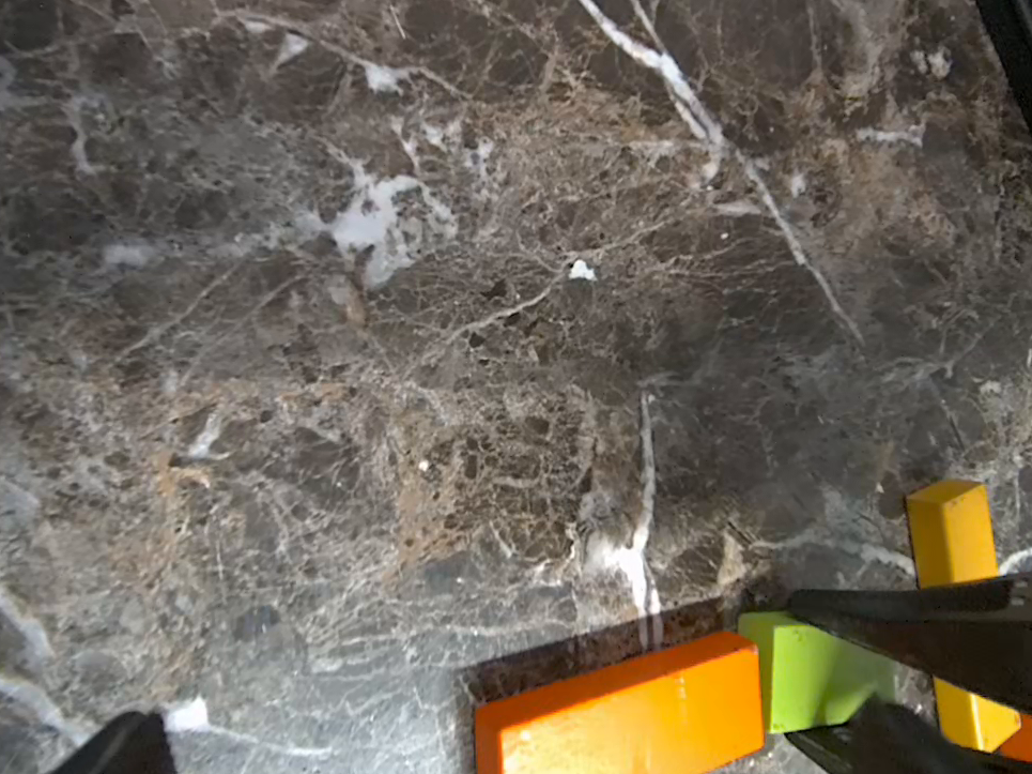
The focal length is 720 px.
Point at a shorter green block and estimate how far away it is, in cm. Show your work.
Location: (821, 672)
Opposite edges: (812, 626), (828, 724)
Apparent size = √((828 - 812)² + (724 - 626)²) = 99 px
Actual size ≈ 3.0 cm
Distance from the camera = focal length × actual size / apparent size = 720 × 3.0 / 99 = 21.8 cm
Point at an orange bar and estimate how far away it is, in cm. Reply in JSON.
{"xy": [615, 734], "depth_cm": 18.9}
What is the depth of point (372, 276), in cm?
18.0
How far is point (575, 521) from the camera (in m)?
0.204
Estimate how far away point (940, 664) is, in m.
0.191
